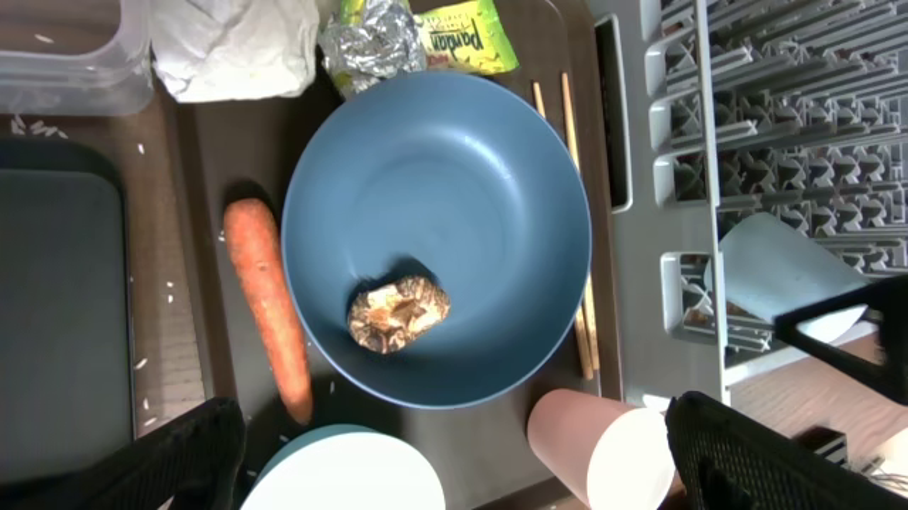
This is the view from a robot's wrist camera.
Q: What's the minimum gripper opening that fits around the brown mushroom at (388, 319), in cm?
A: 3.8 centimeters wide.
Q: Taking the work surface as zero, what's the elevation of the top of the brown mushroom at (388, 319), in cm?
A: Its top is 2.8 centimeters up.
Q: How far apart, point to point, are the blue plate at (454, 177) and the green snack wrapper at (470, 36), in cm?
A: Around 9.9 centimeters.
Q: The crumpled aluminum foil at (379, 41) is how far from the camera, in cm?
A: Roughly 28.7 centimeters.
